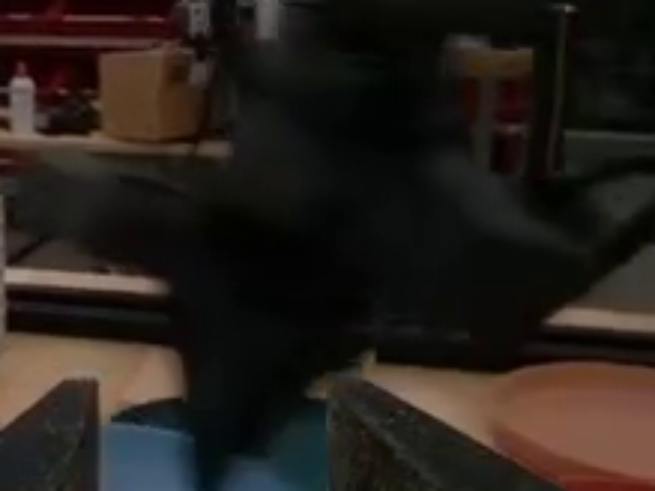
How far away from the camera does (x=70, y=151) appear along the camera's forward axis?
104.04 inches

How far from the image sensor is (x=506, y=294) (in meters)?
0.260

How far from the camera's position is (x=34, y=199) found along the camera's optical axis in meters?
0.245

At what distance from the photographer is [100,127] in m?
2.819

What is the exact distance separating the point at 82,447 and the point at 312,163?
0.642 feet

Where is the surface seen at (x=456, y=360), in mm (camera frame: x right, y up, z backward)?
(92, -87, -756)

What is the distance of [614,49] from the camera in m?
4.359

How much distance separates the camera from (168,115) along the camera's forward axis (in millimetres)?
2597

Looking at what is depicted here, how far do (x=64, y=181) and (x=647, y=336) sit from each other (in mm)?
638

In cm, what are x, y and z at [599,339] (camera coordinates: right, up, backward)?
(20.3, -7.3, -79.3)

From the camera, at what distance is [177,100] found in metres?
2.615

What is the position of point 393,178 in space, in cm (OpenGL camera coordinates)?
(1.7, 1.9, -27.8)

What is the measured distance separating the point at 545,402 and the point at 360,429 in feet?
2.015

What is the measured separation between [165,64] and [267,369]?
237.8 cm

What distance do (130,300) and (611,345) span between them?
38.2 cm

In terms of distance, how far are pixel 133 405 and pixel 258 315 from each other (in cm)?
39.2

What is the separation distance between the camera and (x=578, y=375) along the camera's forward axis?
2.366 ft

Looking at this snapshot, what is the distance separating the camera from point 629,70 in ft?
14.371
